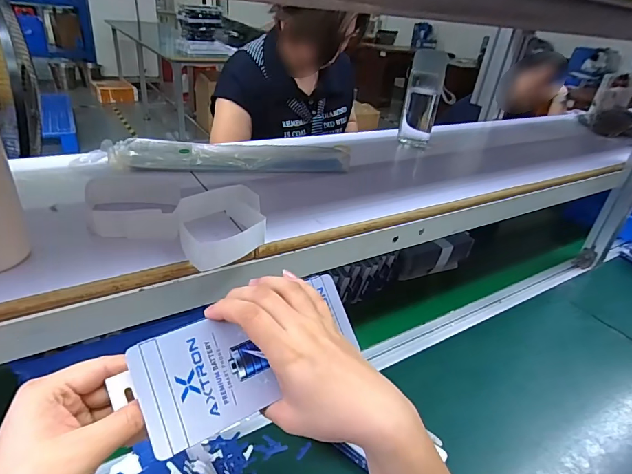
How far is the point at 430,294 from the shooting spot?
82.8 cm

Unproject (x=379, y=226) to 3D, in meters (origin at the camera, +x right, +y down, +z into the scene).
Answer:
(0.076, -0.012, 0.480)

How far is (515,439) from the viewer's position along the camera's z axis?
1.690 feet

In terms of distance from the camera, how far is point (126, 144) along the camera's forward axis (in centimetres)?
53.4

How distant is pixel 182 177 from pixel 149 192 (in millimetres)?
52

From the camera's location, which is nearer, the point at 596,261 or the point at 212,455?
the point at 212,455

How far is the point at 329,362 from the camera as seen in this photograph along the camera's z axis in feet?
0.932

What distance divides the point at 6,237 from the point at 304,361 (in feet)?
0.842

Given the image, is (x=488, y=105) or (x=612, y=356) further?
(x=488, y=105)

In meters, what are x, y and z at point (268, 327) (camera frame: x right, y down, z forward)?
(-0.034, 0.064, 0.283)

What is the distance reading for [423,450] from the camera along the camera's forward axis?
0.281m

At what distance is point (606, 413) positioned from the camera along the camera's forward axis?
557 millimetres

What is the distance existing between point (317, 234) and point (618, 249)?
900 millimetres

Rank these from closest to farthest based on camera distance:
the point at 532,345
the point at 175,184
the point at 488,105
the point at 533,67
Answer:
1. the point at 175,184
2. the point at 532,345
3. the point at 488,105
4. the point at 533,67

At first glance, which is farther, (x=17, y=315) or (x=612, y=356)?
(x=612, y=356)

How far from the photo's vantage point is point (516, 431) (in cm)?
52.3

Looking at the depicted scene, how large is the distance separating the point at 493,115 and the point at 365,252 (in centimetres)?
73.7

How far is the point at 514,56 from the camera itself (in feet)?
3.098

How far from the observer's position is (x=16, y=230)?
326 mm

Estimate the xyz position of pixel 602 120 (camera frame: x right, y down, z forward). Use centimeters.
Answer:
(75.3, -30.6, 106.4)

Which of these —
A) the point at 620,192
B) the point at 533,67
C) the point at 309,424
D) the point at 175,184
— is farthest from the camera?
the point at 533,67

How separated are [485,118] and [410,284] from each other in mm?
526

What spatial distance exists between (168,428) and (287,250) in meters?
0.202
